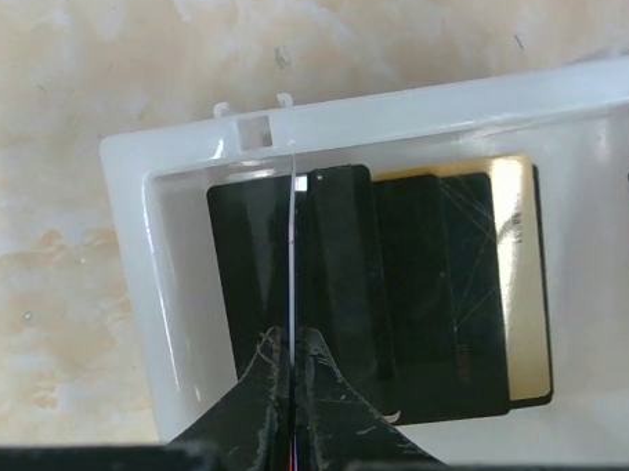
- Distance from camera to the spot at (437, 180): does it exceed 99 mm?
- Yes.
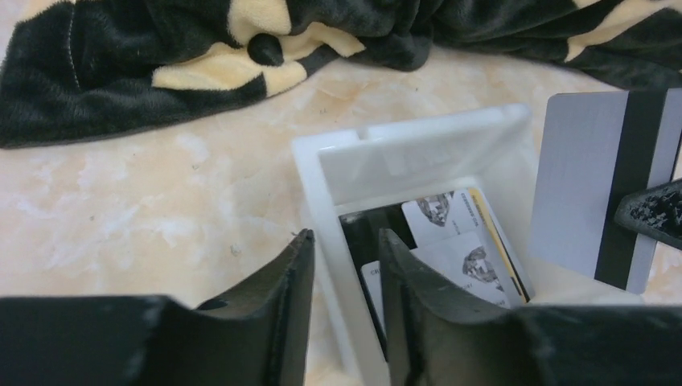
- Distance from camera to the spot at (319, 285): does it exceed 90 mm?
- Yes.
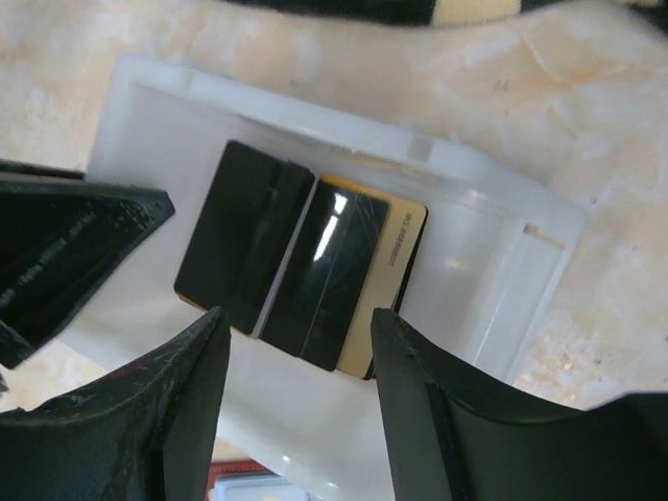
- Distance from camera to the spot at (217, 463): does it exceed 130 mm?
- Yes.
